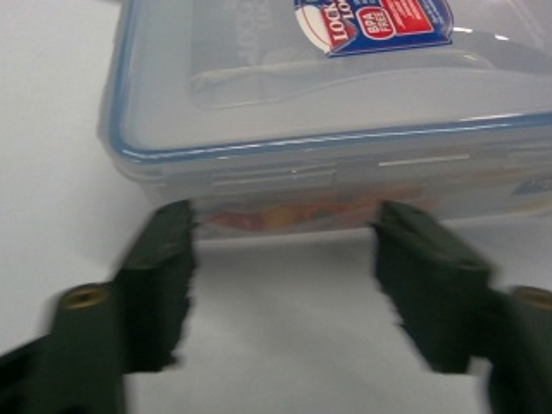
### depth check: pixel (406, 213) vs pixel (199, 90), which is farther
pixel (199, 90)

### depth check: the box at (354, 104) vs pixel (532, 207), which is farther
pixel (532, 207)

### depth check: pixel (383, 38) vs pixel (90, 252), which is farther
pixel (90, 252)

### depth check: pixel (314, 235) vs pixel (90, 311), which is farther
pixel (314, 235)

